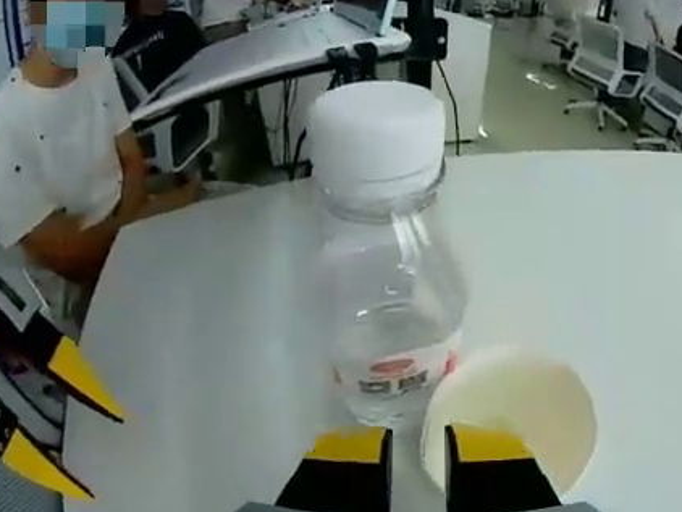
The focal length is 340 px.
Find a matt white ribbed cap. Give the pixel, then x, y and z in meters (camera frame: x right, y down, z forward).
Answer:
[375,134], at (0.006, -0.023, 0.063)

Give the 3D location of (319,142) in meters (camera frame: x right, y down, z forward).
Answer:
(-0.005, -0.023, 0.069)

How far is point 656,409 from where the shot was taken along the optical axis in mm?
138

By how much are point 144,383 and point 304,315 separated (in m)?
0.14

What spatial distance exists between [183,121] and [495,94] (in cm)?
238.3

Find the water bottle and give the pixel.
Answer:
(380,285)

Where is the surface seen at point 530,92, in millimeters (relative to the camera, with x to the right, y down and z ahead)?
(1609, -1503, 2461)

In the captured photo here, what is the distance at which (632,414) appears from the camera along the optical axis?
5.62 inches

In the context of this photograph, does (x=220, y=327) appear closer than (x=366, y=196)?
No

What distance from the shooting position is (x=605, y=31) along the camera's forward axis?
161.0 cm

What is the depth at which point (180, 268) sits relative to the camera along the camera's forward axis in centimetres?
29.5

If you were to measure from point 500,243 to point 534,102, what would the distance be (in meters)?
2.79

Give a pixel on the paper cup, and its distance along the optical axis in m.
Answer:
[511, 409], 0.112 m

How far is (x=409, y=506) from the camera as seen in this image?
5.61 inches

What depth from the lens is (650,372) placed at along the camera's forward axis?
0.16m

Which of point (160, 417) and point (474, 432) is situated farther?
point (160, 417)

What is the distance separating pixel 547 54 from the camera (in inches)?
133.06

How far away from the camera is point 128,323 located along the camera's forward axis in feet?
0.85

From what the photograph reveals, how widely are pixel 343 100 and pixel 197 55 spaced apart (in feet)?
1.65

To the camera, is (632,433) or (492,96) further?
(492,96)
